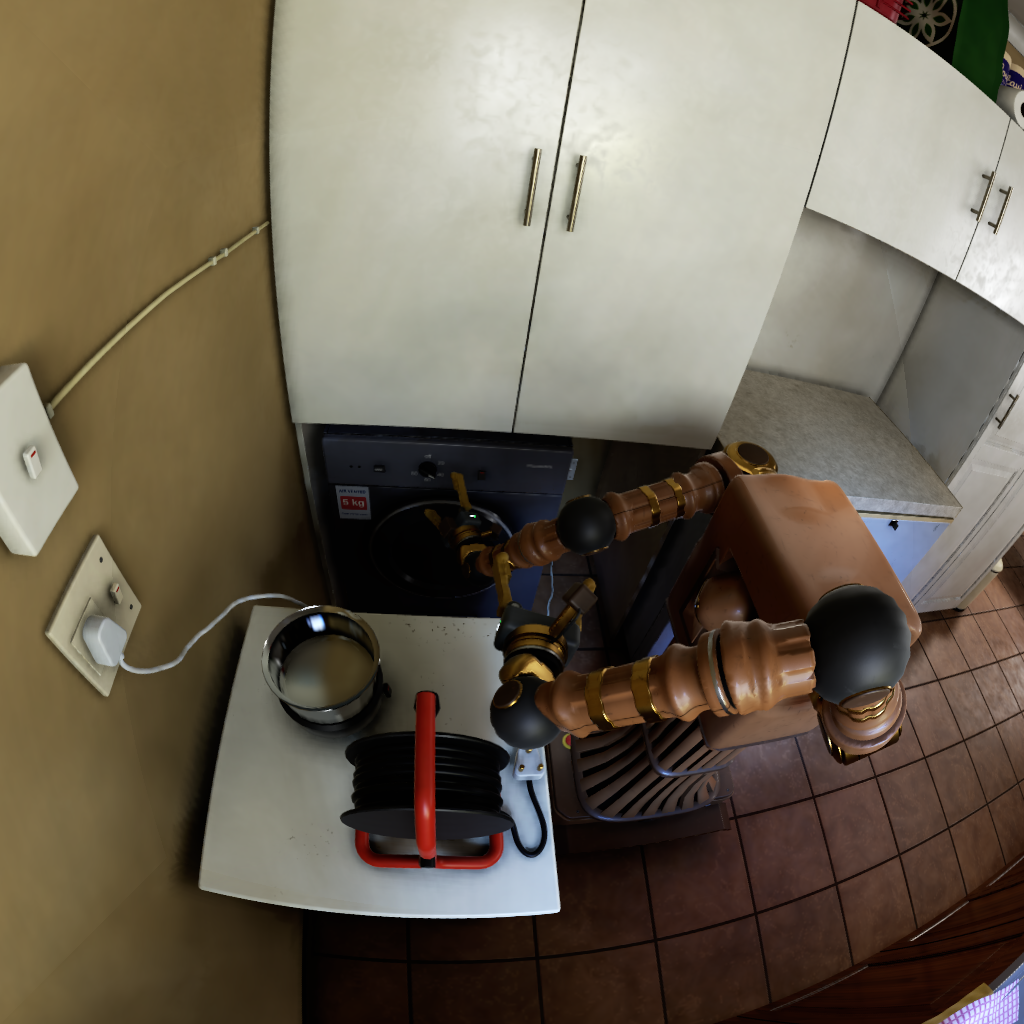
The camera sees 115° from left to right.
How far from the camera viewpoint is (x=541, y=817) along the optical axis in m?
0.583

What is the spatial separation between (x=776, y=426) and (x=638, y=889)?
1.373 meters

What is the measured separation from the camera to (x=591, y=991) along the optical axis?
3.005ft

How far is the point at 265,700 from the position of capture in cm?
65.1

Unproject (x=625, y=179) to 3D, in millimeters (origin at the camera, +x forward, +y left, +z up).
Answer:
(729, -193, 566)

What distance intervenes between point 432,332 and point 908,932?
7.703ft

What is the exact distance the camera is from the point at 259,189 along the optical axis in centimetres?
65.9

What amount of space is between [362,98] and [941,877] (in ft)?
9.125

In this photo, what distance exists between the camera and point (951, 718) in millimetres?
1582

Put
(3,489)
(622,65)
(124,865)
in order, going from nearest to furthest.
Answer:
1. (3,489)
2. (124,865)
3. (622,65)

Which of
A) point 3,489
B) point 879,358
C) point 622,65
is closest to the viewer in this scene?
point 3,489

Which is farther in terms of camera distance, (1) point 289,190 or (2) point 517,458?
(2) point 517,458

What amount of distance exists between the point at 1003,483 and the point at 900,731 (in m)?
1.721

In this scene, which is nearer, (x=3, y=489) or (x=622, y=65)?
(x=3, y=489)

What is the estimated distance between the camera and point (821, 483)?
0.748 metres

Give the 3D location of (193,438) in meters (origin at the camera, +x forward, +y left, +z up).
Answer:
(0.594, 0.431, 0.099)

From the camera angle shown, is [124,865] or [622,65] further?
[622,65]

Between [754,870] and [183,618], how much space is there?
1.644 meters

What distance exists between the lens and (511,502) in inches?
51.23

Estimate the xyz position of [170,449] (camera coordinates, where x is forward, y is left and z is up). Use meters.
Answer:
(0.533, 0.423, 0.077)

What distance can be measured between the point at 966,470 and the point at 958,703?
122.7cm

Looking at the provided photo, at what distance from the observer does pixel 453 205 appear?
0.752 meters

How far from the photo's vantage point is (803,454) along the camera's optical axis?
1207 mm
